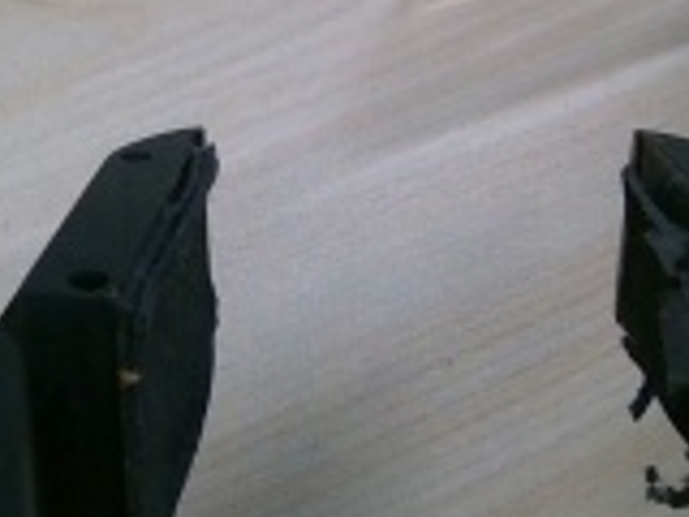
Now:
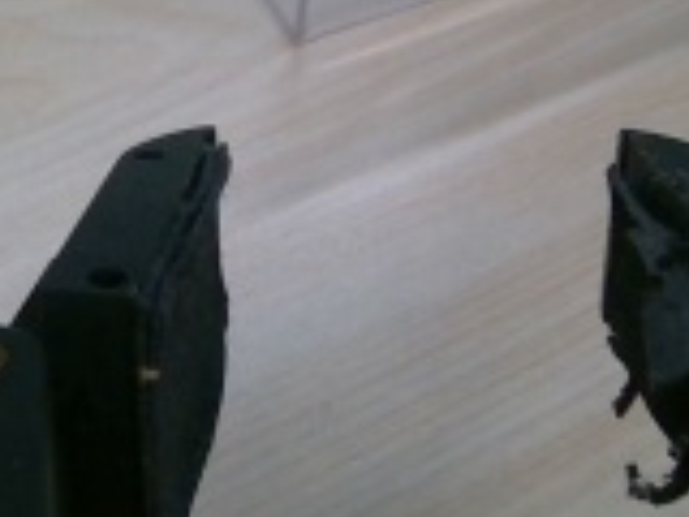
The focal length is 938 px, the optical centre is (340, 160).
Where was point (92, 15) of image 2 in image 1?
out of view
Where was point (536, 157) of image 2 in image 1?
[659, 110]
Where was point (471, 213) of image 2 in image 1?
[592, 166]
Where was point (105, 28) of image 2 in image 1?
out of view
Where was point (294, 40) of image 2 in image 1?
out of view
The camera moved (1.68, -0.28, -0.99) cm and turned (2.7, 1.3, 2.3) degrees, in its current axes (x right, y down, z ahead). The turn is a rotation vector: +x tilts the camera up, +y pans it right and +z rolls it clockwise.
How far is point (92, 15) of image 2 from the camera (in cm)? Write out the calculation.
In image 1: out of view, so can't triangulate
Estimated depth ≈ 19.3 cm
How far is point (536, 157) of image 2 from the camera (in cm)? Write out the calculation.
In image 1: (659, 110)
Lens distortion: small
Corrected for the turn = (659, 110) rotated by (-2.7, -1.3, -2.3) degrees = (634, 142)
Parallax in x = 634 - 536 = 98 px
Pixels from centre = 634 - 340 = 294 px
Depth = (focal length × move right - pixels from centre × move ahead) / parallax = (938 × 1.68 - 294 × (-0.99)) / 98 = (1575.84 - (-291.06)) / 98 = 1866.9 / 98 = 19.1 cm
